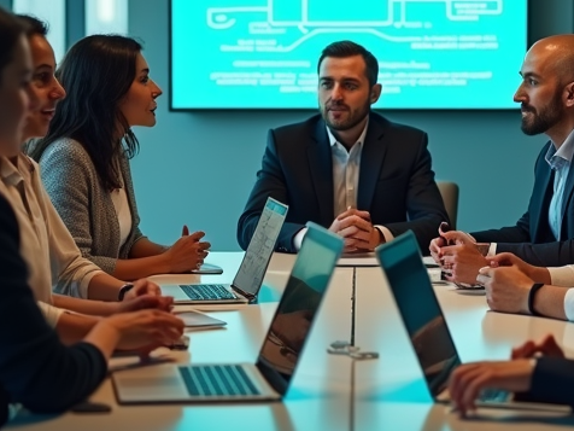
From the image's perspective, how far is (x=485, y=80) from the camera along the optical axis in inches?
290

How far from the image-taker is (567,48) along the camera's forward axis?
13.4 feet

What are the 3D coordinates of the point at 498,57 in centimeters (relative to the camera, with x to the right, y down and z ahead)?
(123, -92, 734)

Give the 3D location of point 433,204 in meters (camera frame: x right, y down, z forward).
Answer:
(0.54, -0.04, 4.68)

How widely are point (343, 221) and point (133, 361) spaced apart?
5.35 ft

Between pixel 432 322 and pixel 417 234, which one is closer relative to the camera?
pixel 432 322

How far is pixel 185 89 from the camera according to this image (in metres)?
7.46

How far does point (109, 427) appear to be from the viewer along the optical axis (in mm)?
2150

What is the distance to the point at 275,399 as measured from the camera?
2.33 meters

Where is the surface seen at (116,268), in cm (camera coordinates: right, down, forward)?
(-50, 15, 380)

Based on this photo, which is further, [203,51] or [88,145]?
[203,51]

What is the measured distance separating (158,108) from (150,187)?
479mm

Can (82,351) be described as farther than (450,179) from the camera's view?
No

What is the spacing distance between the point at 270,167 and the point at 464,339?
2087 mm

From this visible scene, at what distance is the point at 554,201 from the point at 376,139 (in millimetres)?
875

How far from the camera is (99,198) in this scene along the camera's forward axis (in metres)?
3.87

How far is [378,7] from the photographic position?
24.1 ft

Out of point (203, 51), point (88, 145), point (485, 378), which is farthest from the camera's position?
point (203, 51)

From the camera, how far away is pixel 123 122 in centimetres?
397

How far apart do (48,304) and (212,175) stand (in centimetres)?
463

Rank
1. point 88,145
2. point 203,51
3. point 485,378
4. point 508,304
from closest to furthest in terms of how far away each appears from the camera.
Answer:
point 485,378
point 508,304
point 88,145
point 203,51

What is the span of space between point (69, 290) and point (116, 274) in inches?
11.3

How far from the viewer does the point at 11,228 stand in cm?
211
